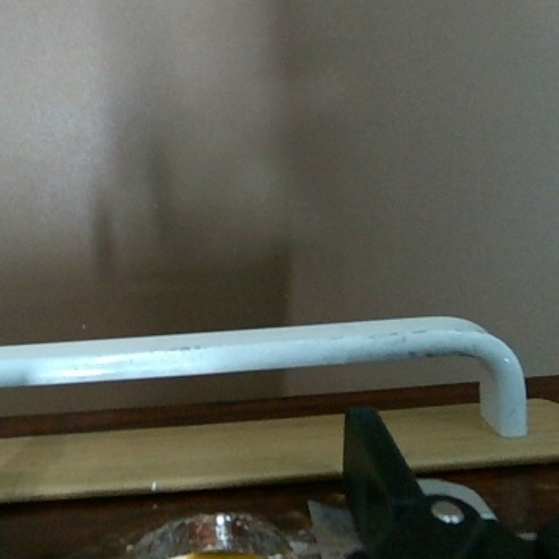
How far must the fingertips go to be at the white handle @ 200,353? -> The fingertips are 1.0in from the white handle @ 200,353.
